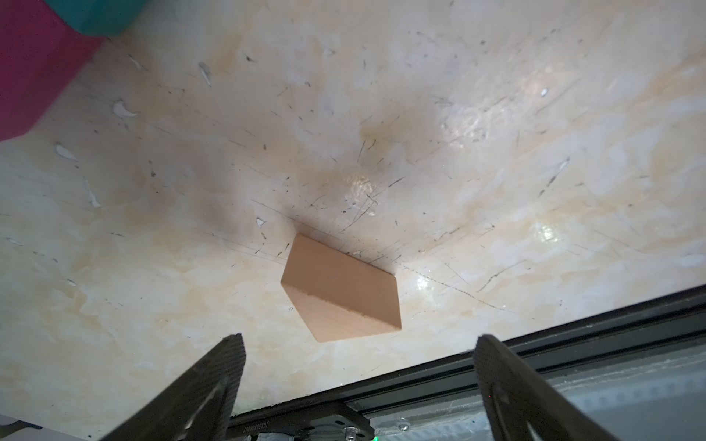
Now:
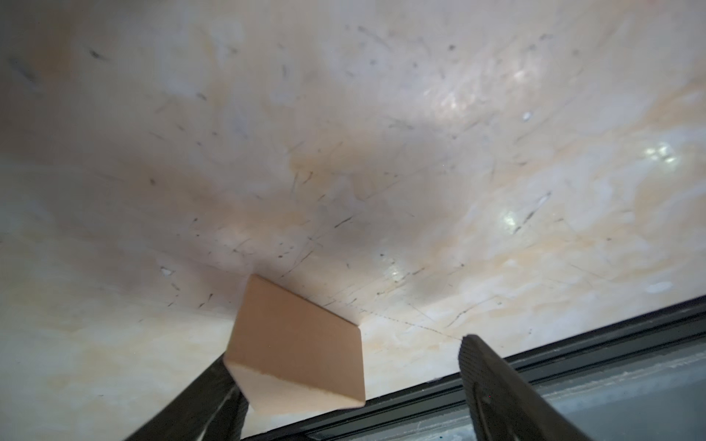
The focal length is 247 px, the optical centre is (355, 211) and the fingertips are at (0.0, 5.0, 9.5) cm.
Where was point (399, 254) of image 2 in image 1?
[438, 213]
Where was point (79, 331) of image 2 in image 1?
[189, 272]
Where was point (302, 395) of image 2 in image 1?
[344, 318]
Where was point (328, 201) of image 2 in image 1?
[385, 164]
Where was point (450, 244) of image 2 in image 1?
[482, 205]
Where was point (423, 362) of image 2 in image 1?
[457, 329]
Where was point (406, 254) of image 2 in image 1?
[444, 214]
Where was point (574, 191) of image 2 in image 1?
[591, 157]
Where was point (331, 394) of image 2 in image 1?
[367, 317]
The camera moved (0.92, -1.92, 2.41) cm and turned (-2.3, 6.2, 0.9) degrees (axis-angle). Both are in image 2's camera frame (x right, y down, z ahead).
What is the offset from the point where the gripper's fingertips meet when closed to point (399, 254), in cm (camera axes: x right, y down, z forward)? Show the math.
Match in image 1: (438, 213)
Lens distortion: small
Without the rotation = (438, 213) rotated by (2.3, -6.2, -0.9) degrees = (409, 202)
Disparity in y = 202 - 254 = -52 px
Pixels from centre = 202 - 211 = -9 px
Depth = (focal length * move down - pixels from centre * move ahead) / disparity = (247 * (-1.92) - (-9) * 2.41) / (-52) = (-474.24 - (-21.69)) / (-52) = -452.55 / (-52) = 8.7 cm
Right of the camera = (x - centre x) * depth / focal length = (399 - 355) * 8.7 / 247 = 1.5 cm
Down from the camera = (y - centre y) * depth / focal length = (254 - 211) * 8.7 / 247 = 1.5 cm
Offset = (right, down, depth) - fingertips = (1.5, 1.5, 8.7) - (0.0, 5.0, 9.5) = (1.5, -3.5, -0.8) cm
Would the fingertips close on that exact spot? no
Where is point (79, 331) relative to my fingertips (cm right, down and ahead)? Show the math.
Match in image 1: (189, 272)
Lens distortion: small
Without the rotation = (189, 272) rotated by (2.3, -6.2, -0.9) degrees = (150, 269)
Disparity in x = 150 - 79 = 71 px
Pixels from centre = 150 - 355 = -205 px
Depth = (focal length * move right - pixels from centre * move ahead) / disparity = (247 * 0.92 - (-205) * 2.41) / 71 = (227.24 - (-494.05)) / 71 = 721.29 / 71 = 10.2 cm
Right of the camera ≈ -11.4 cm
Down from the camera ≈ 4.7 cm
Offset = (right, down, depth) - fingertips = (-11.4, 4.7, 10.2) - (0.0, 5.0, 9.5) = (-11.4, -0.3, 0.7) cm
Would the fingertips close on that exact spot? no
